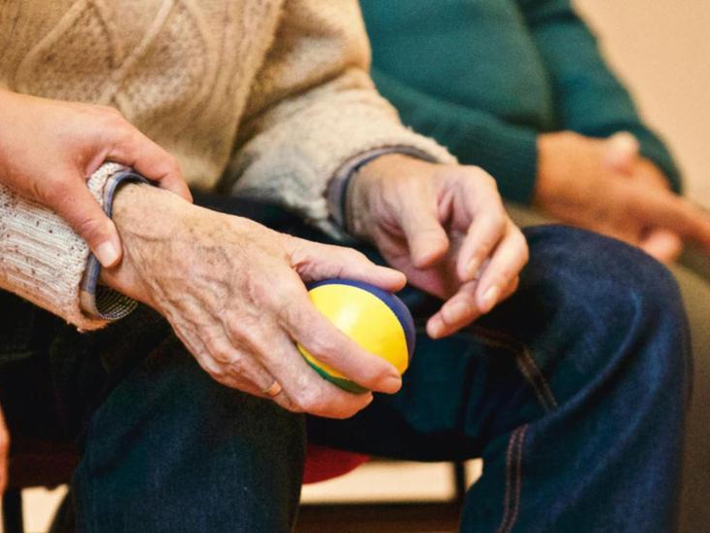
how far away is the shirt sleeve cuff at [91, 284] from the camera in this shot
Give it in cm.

Roughly 94.6 cm.

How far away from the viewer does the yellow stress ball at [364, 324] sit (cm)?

Roughly 88.6 cm.

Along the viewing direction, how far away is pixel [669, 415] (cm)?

Roughly 98.1 cm.

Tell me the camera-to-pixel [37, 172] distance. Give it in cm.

Roughly 93.7 cm.

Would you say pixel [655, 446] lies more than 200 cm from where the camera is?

No.

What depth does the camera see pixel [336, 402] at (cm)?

Roughly 88.0 cm.

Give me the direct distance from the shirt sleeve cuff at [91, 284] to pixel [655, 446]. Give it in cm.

Roughly 33.1 cm.

